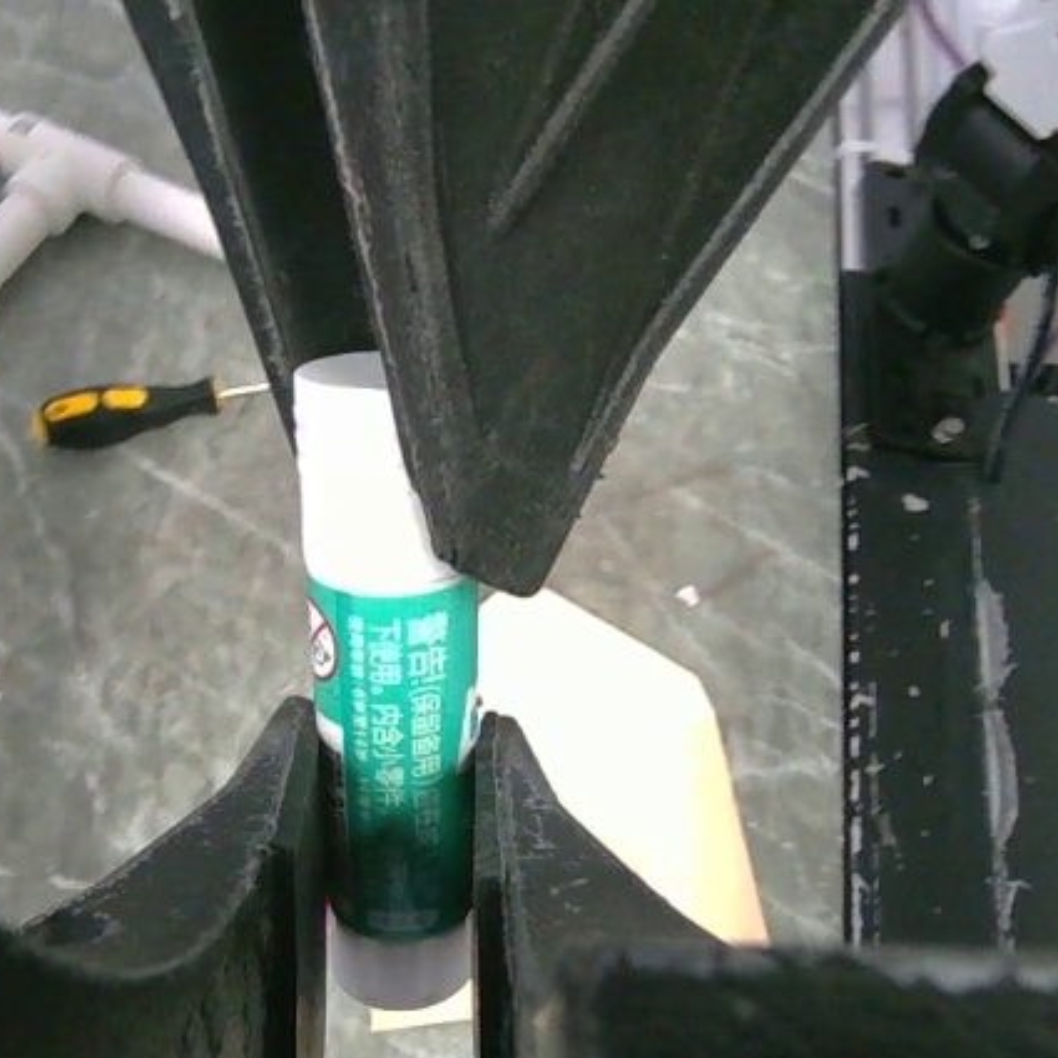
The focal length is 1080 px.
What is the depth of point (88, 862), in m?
0.423
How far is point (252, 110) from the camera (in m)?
0.105
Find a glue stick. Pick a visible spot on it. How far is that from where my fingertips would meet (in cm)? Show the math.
Where the fingertips would meet: at (416, 731), depth ≈ 14.9 cm
Glue stick: at (394, 603), depth ≈ 11.1 cm
Forward = object depth − fingertip depth = 11.1 − 14.9 = -3.8 cm
Right of the fingertips ≈ -0.1 cm
Down from the fingertips ≈ -1.8 cm
Distance = √(forward² + right² + down²) = √((-3.8)² + (-0.1)² + (-1.8)²) = 4.2 cm
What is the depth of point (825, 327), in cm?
57.6
